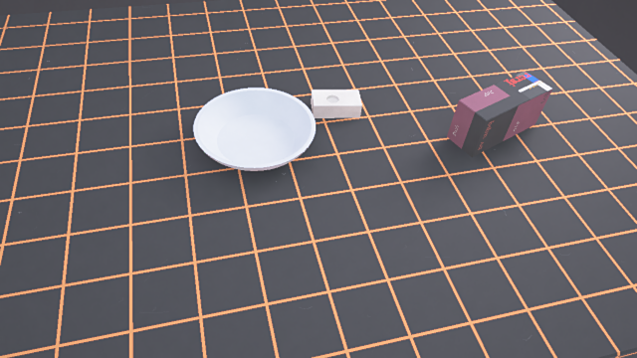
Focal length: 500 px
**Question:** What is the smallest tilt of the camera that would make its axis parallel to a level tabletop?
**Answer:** About 47 degrees.

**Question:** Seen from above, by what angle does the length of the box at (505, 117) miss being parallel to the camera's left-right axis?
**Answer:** About 34 degrees.

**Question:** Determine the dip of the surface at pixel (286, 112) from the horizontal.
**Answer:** About 44 degrees.

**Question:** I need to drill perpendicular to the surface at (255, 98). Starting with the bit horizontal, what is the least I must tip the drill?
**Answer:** About 38 degrees.

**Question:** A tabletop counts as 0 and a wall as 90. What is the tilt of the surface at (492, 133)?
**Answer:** About 90 degrees.

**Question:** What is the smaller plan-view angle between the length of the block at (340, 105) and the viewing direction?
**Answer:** About 82 degrees.

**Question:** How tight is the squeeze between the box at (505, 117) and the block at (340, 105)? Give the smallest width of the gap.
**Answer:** About 11.3cm.

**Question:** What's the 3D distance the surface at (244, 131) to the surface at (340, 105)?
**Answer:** About 12.7cm.

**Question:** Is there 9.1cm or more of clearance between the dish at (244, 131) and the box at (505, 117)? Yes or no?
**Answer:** Yes.

